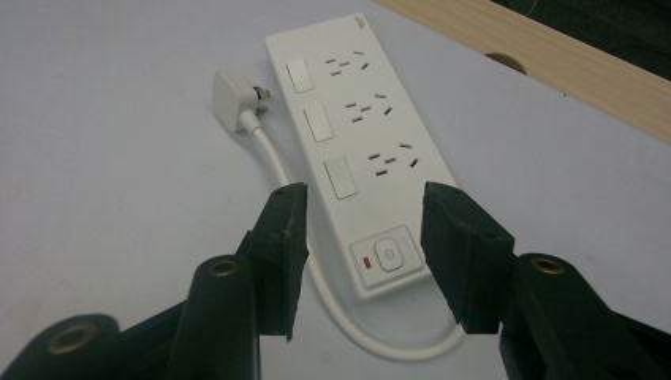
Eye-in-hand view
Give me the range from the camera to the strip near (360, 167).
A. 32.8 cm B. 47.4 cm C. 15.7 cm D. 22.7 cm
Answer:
D. 22.7 cm
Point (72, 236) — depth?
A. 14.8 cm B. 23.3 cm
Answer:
B. 23.3 cm
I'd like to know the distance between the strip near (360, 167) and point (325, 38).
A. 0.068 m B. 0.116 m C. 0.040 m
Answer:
B. 0.116 m
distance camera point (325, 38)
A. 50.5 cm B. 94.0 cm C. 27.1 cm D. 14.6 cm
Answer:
C. 27.1 cm
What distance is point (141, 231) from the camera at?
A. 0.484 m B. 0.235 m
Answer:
B. 0.235 m
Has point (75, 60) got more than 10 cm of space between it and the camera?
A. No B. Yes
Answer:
B. Yes
